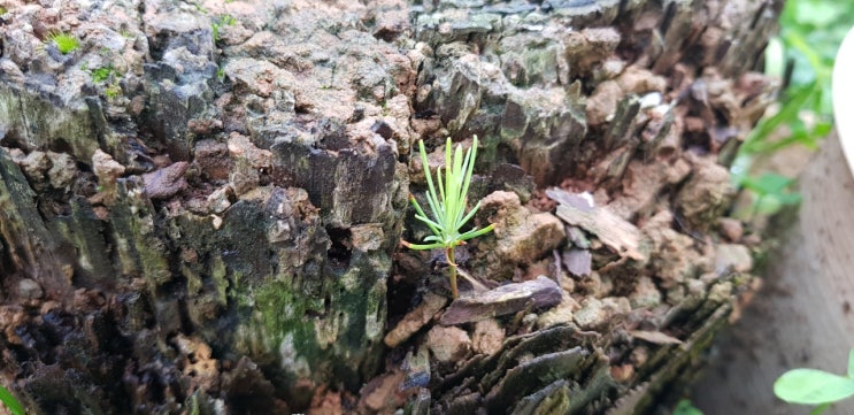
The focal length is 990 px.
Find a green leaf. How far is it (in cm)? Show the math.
Position in the image: (768, 183)
Opposite edges: (745, 184), (793, 181)
Apparent span = √((793 − 745)² + (184 − 181)²) = 48 px
True span ≈ 2.0 cm
Distance from the camera = focal length × true span ÷ apparent span = 990 × 2.0 ÷ 48 = 41.2 cm
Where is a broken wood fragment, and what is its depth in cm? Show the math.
Position in the image: (504, 301)
Opposite edges: (441, 316), (560, 287)
Apparent span = √((560 − 441)² + (316 − 287)²) = 122 px
True span ≈ 3.4 cm
Distance from the camera = focal length × true span ÷ apparent span = 990 × 3.4 ÷ 122 = 27.6 cm
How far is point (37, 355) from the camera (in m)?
0.269
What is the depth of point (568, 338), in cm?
27.3
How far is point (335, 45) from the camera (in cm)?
28.1
